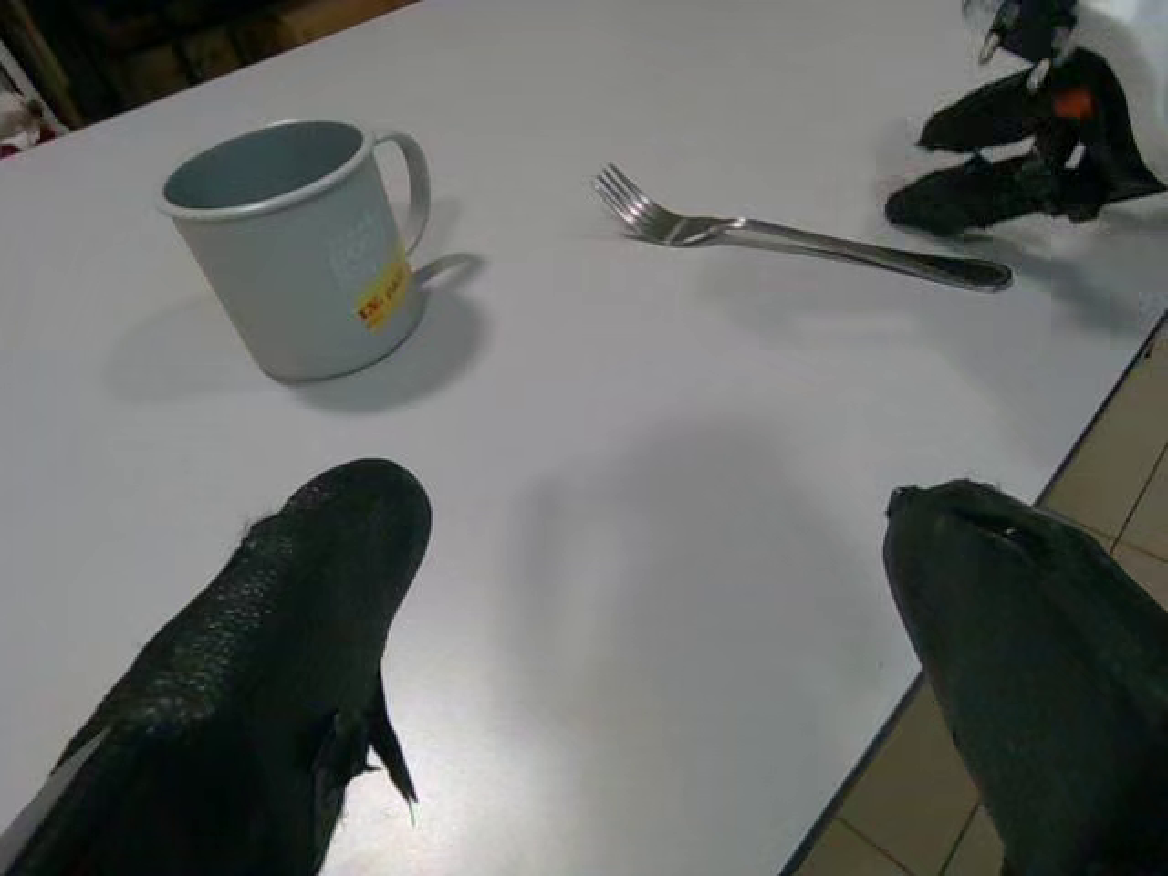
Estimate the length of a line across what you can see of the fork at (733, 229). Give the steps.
Physical size: about 17.2 cm
Edges: (599, 196), (967, 289)
Size in pixels = sqrt((967 - 599)^2 + (289 - 196)^2) = 380 px
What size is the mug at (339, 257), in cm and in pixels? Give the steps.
Physical size: about 10.2 cm
Edges: (261, 128), (394, 348)
Size in pixels = sqrt((394 - 261)^2 + (348 - 128)^2) = 257 px
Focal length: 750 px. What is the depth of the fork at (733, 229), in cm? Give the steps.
Depth = focal length * physical size / size in pixels = 750 * 17.2 / 380 = 33.9 cm
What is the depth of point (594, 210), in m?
0.37
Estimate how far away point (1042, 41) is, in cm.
23.8
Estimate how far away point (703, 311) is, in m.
0.30
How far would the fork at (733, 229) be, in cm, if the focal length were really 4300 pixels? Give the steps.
Depth = focal length * physical size / size in pixels = 4300 * 17.2 / 380 = 194.6 cm
